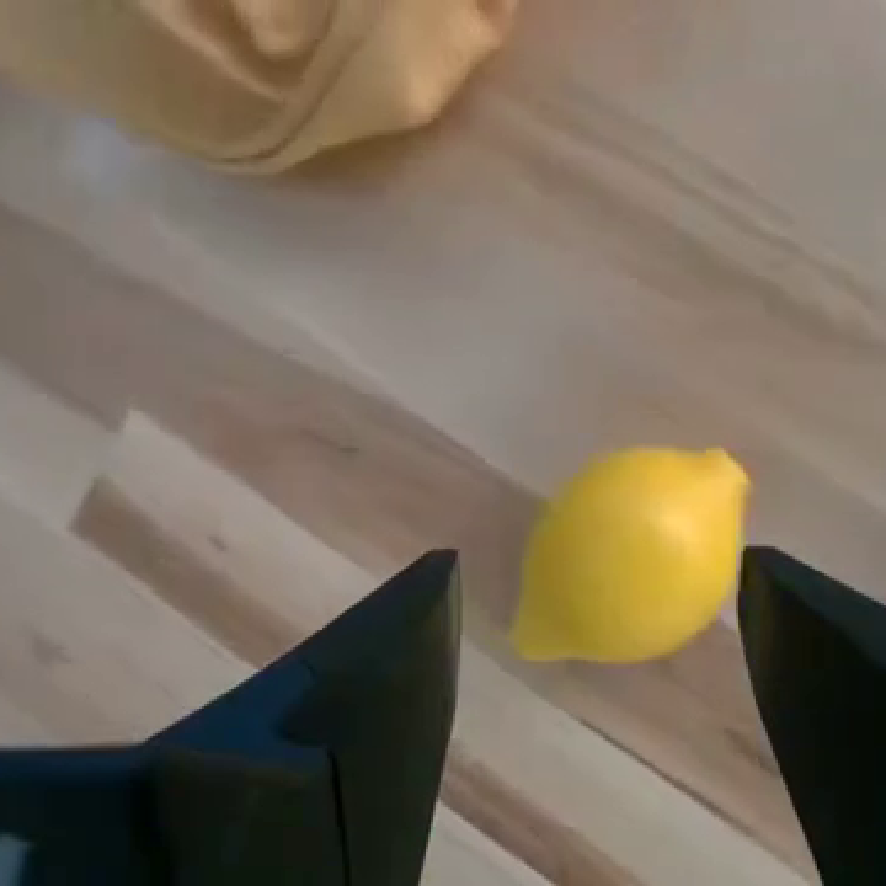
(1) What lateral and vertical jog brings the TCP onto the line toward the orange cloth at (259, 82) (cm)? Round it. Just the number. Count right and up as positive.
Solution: -7, 7
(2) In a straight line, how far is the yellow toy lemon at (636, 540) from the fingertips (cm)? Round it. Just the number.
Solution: 5
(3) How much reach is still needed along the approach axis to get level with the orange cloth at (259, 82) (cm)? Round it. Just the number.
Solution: 9
